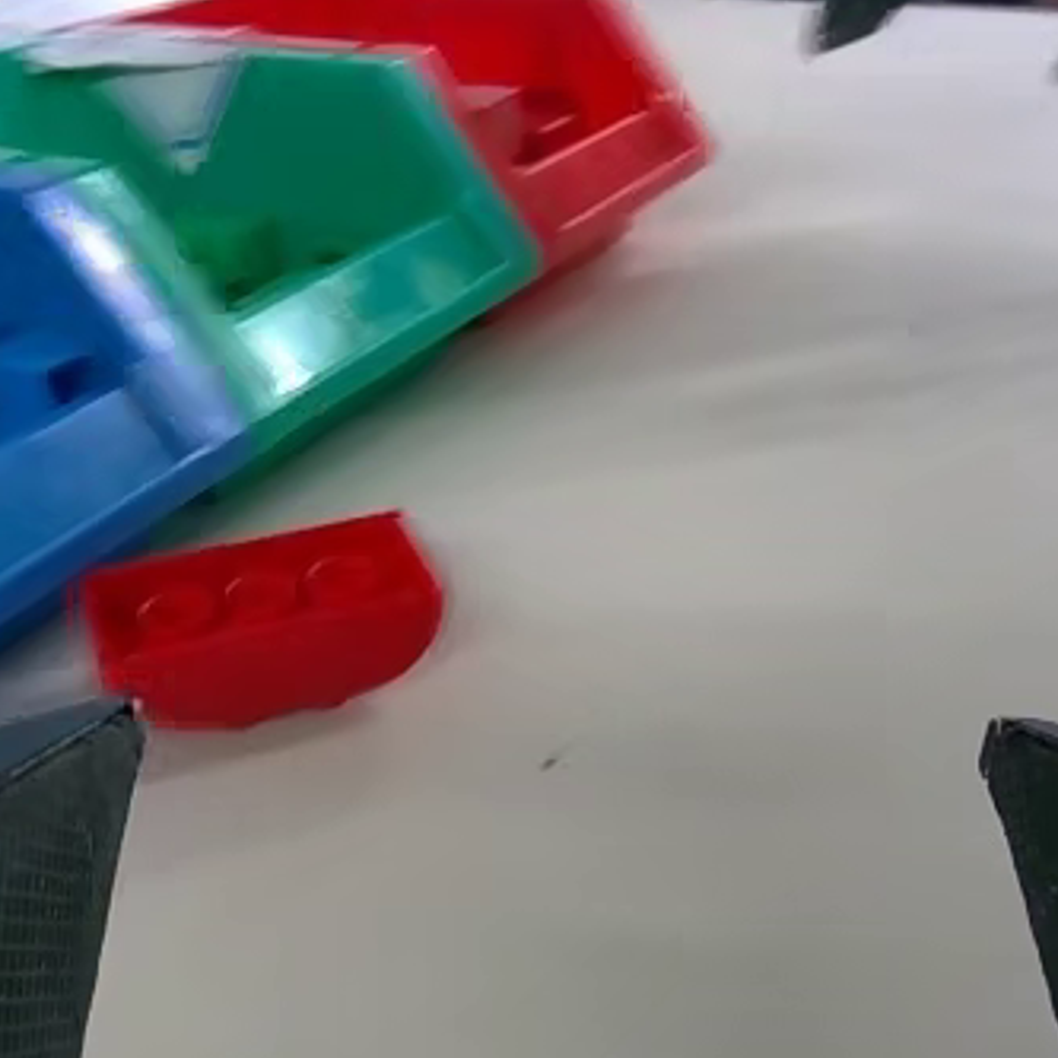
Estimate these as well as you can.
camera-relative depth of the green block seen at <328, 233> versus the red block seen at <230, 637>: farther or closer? farther
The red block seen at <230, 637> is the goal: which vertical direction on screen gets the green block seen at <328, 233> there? down
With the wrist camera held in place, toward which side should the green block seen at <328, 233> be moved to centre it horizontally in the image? right
